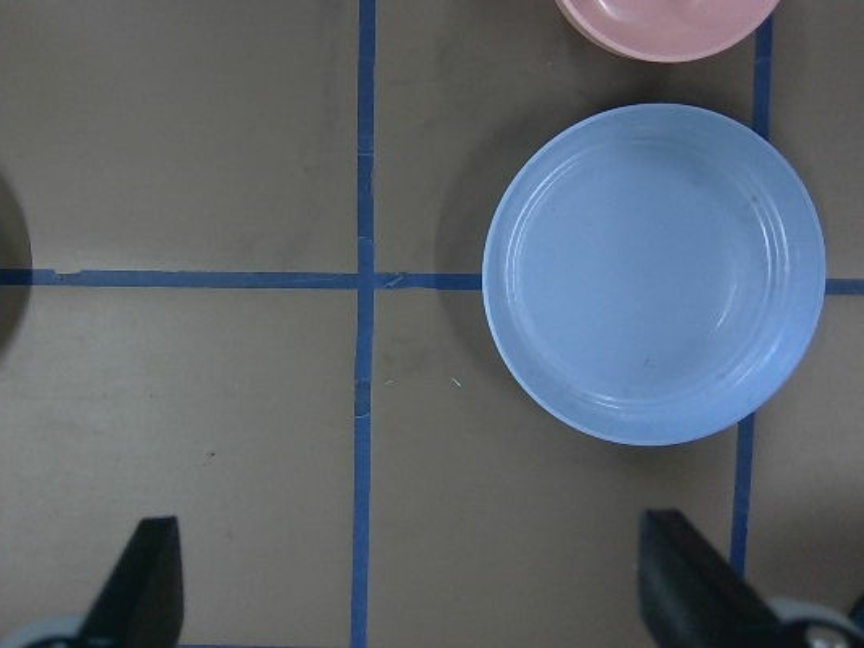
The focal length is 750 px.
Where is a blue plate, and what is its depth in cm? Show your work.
Position in the image: (654, 272)
Opposite edges: (482, 275), (824, 275)
Size in the image = 824 - 482 = 342 px
Real size ≈ 19.9 cm
Depth = focal length * real size / size in the image = 750 * 19.9 / 342 = 43.6 cm
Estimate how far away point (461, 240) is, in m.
0.46
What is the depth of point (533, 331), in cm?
46.1
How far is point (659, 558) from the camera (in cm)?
13.6
